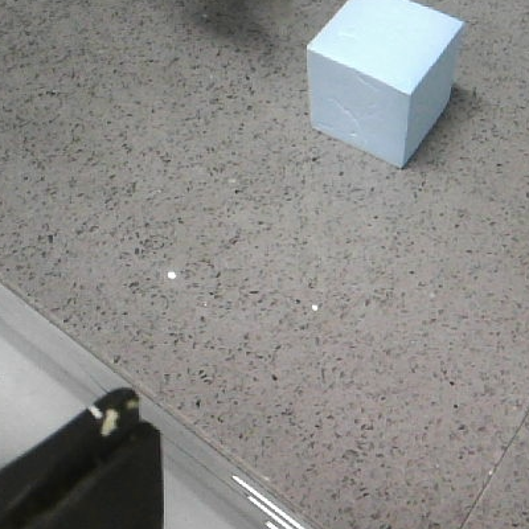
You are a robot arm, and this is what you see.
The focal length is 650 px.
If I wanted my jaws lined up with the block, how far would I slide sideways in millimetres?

5 mm right

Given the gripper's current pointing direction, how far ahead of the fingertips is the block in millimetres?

235 mm

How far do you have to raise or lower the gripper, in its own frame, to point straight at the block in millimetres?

45 mm up

